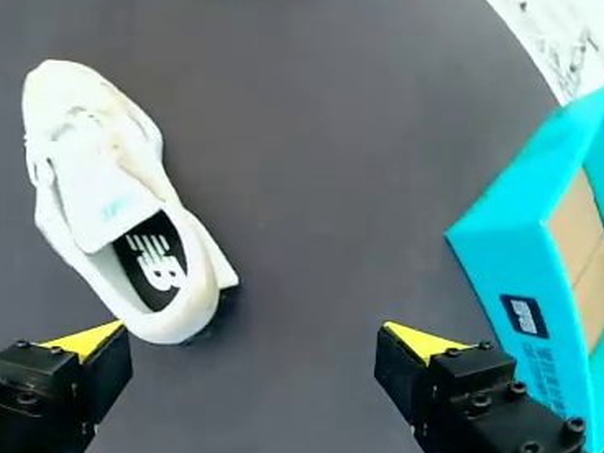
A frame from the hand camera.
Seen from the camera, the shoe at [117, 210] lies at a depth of 205 mm.
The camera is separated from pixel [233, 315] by 306 mm.
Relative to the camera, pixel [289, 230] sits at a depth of 320 mm.
